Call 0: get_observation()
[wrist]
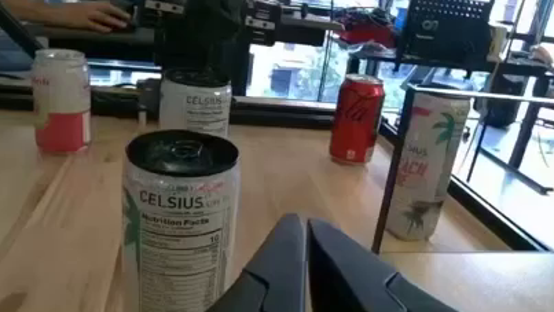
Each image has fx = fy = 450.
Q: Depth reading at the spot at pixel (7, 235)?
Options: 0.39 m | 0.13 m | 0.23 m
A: 0.39 m
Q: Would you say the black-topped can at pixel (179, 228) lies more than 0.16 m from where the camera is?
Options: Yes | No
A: Yes
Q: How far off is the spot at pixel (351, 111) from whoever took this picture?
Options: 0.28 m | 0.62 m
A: 0.62 m
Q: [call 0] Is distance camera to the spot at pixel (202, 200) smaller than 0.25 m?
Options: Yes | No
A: Yes
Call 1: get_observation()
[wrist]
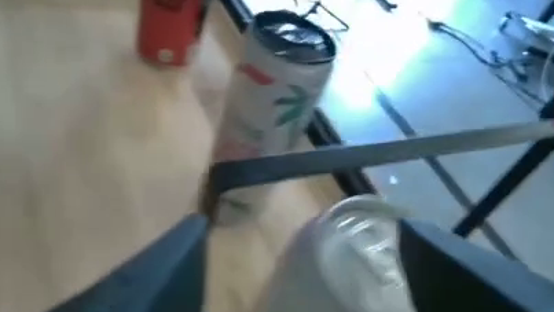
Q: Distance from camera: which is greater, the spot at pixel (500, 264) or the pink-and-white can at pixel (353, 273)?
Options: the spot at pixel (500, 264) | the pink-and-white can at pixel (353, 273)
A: the pink-and-white can at pixel (353, 273)
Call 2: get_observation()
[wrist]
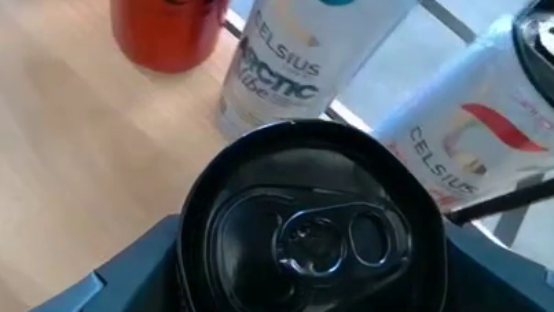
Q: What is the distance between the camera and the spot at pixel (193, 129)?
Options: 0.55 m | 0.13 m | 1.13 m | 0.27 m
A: 0.27 m
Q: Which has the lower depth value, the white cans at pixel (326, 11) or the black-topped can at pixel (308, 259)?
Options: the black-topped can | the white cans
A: the black-topped can
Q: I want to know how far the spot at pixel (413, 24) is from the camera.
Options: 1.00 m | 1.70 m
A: 1.70 m
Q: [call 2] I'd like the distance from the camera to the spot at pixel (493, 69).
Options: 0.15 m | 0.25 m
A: 0.15 m
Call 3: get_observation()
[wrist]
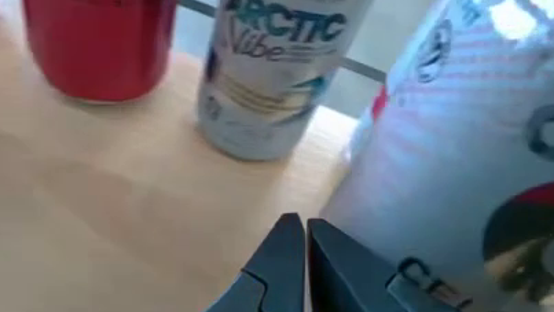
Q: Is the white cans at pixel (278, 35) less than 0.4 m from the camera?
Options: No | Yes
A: Yes
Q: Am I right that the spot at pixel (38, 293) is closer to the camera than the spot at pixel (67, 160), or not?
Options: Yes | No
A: Yes
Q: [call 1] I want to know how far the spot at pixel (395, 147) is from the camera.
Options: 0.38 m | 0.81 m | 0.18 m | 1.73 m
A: 0.18 m
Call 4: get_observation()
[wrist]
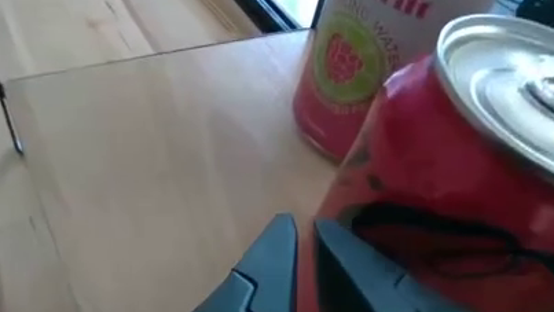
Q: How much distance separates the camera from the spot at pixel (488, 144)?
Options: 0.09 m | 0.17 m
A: 0.09 m
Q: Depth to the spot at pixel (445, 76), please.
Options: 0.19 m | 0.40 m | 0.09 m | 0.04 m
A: 0.09 m
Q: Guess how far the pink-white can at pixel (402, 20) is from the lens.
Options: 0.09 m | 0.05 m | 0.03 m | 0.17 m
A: 0.17 m
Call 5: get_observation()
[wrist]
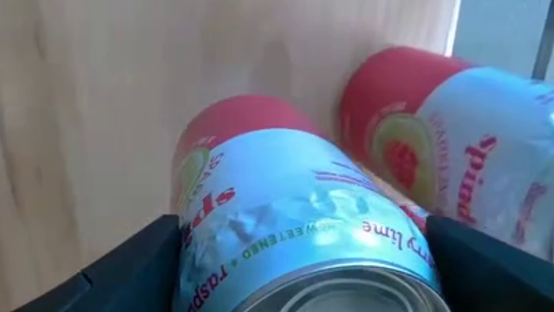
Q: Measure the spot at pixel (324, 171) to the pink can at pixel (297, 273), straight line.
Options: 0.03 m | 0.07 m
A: 0.03 m
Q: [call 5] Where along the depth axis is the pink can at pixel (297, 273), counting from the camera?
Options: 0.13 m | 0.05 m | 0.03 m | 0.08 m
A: 0.08 m
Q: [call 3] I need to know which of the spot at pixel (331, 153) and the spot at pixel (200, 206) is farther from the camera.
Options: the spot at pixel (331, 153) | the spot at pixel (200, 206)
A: the spot at pixel (331, 153)
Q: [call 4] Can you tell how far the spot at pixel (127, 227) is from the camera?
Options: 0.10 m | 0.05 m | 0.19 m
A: 0.19 m
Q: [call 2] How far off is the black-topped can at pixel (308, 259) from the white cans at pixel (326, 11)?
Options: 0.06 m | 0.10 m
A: 0.10 m
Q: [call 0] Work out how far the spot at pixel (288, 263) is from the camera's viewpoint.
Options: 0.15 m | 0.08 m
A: 0.08 m
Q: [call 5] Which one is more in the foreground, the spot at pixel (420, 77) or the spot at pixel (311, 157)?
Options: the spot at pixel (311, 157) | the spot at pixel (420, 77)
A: the spot at pixel (311, 157)
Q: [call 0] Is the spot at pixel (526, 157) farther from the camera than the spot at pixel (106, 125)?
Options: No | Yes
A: Yes
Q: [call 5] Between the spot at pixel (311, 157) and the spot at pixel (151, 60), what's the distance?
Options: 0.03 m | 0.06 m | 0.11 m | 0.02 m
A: 0.11 m
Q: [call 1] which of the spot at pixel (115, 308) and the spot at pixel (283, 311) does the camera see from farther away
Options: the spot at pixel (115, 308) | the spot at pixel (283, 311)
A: the spot at pixel (283, 311)
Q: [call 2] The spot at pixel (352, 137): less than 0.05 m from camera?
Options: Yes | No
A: No
